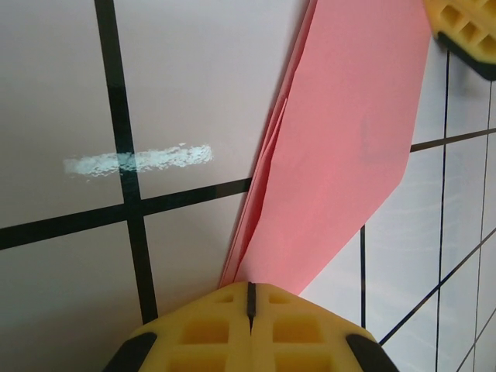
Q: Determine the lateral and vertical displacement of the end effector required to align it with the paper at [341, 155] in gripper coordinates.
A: right: 3.6cm / up: 2.9cm
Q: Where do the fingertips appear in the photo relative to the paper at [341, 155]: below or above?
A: below
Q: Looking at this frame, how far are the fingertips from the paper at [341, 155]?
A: 6.7cm
